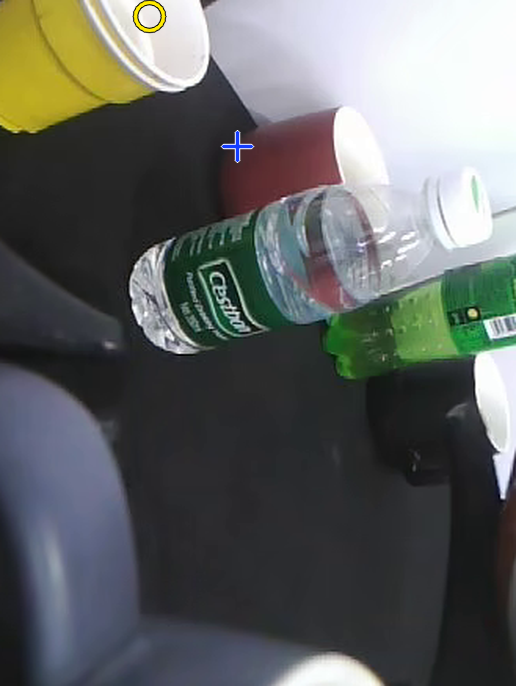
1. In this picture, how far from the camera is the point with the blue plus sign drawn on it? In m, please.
0.47 m.
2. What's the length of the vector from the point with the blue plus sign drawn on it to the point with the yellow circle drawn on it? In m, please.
0.14 m.
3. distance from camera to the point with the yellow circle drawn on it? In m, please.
0.33 m.
